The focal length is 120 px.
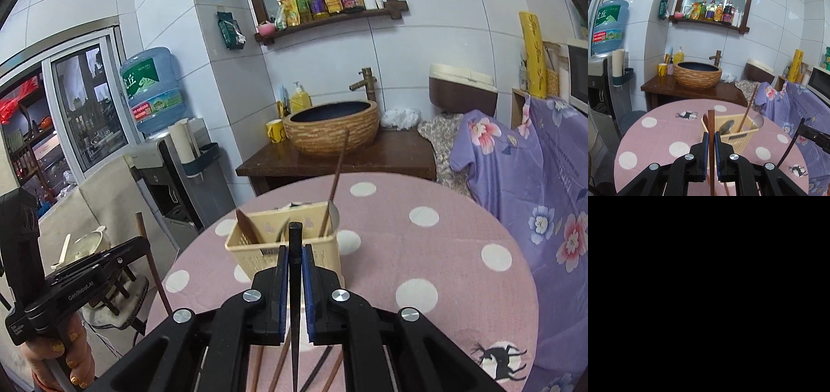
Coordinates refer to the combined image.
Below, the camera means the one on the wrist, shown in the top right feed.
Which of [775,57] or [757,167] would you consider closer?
[757,167]

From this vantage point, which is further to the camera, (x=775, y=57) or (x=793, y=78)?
(x=775, y=57)

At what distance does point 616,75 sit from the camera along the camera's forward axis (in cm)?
52.7

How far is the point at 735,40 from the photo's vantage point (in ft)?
3.295

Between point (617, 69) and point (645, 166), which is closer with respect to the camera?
point (645, 166)

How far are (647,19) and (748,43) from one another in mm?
922

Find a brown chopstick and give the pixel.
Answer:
[711, 157]

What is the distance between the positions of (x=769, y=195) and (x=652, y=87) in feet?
2.736

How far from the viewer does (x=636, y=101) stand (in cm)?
85.7

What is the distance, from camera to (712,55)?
42.45 inches

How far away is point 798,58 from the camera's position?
2.710ft

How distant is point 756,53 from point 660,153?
117.1 cm

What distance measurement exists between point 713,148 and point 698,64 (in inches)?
38.84

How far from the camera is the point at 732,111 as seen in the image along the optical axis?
0.625m

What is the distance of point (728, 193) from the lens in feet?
0.746

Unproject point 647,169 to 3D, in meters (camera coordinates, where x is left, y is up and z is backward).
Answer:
(0.042, -0.047, -0.057)

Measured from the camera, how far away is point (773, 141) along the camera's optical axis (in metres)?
0.445

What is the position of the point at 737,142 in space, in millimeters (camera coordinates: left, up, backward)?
(-73, -114, -269)

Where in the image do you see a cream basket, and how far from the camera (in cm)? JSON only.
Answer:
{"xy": [735, 139], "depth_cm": 25.7}

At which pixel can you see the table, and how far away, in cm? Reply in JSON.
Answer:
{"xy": [655, 139], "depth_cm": 36.2}
